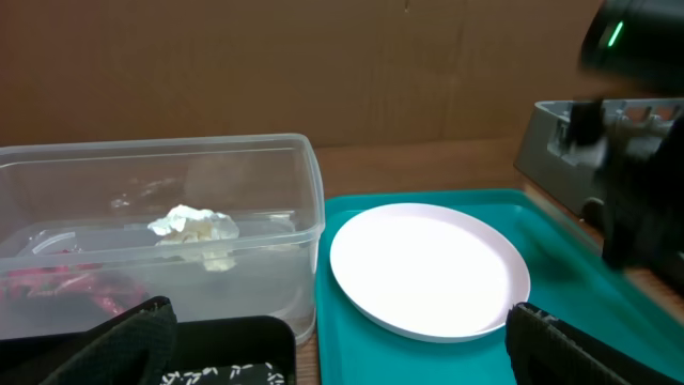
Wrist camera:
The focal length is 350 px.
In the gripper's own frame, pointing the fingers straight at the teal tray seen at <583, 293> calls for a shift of 227 millimeters right and 156 millimeters down.
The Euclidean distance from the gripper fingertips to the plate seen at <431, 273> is 262 millimeters.
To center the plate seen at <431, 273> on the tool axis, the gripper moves 86 millimeters right and 147 millimeters down.
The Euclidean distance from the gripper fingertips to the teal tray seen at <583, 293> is 329 millimeters.
